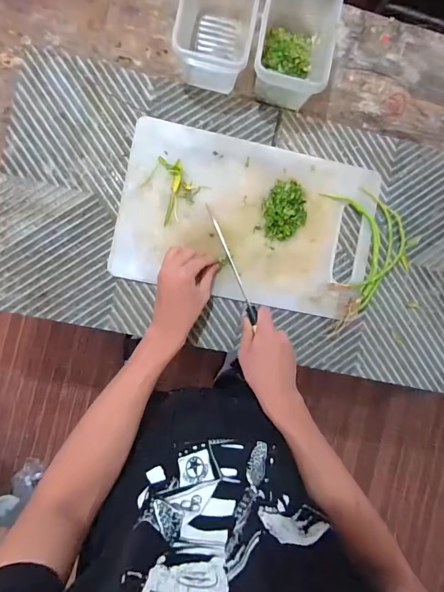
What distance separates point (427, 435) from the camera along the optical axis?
162.3 centimetres

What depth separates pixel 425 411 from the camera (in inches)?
62.64

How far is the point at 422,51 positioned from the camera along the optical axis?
2.090 ft

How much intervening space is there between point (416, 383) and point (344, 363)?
0.434ft

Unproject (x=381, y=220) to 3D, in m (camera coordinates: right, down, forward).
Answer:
(0.261, -0.124, 0.622)

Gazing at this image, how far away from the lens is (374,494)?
5.392 feet

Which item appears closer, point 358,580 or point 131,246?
point 358,580

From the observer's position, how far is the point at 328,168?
604 millimetres

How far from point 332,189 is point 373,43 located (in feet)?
0.859

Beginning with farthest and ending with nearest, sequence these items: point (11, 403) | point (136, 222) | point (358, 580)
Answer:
point (11, 403) > point (136, 222) > point (358, 580)

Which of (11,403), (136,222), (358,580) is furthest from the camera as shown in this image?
(11,403)

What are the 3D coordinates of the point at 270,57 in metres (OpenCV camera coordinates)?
(0.075, -0.367, 0.589)

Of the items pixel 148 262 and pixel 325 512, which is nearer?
pixel 325 512

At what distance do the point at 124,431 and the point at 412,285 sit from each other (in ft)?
1.632

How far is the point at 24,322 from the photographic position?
1.450m

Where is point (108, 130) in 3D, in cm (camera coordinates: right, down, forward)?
(-17.2, -25.3, 58.7)

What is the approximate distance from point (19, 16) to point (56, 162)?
0.230 metres

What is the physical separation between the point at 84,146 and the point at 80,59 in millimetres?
133

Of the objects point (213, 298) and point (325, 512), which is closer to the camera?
point (325, 512)

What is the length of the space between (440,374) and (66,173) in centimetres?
68.1

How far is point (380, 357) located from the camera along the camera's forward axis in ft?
2.039

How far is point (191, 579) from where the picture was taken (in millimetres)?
316

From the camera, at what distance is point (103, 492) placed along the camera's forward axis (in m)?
0.440
